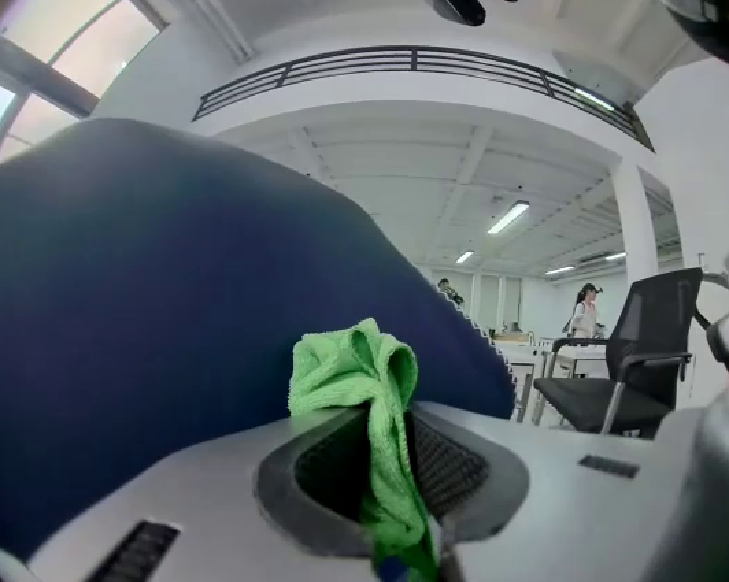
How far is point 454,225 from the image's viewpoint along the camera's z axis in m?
4.052

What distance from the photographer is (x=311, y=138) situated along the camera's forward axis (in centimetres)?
215.9

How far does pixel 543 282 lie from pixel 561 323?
1328 millimetres

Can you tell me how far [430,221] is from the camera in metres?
4.007

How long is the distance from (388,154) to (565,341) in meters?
2.603

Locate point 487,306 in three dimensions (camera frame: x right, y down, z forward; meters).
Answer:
(3.087, 0.358, 4.707)

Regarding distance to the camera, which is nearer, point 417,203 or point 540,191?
point 540,191

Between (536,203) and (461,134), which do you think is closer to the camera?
(461,134)

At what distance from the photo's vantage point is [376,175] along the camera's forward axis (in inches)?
110.51

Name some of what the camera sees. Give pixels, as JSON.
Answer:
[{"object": "cloth", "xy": [354, 378]}]

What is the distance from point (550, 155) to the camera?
1623 mm

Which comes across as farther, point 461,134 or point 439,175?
point 439,175

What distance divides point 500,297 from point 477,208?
8.541 feet

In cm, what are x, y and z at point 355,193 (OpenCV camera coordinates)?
(-16.3, -165.3, 336.2)

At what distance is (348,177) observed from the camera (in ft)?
9.526

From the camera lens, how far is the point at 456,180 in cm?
248.7

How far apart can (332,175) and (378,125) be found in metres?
1.191

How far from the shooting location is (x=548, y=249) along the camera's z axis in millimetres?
4097
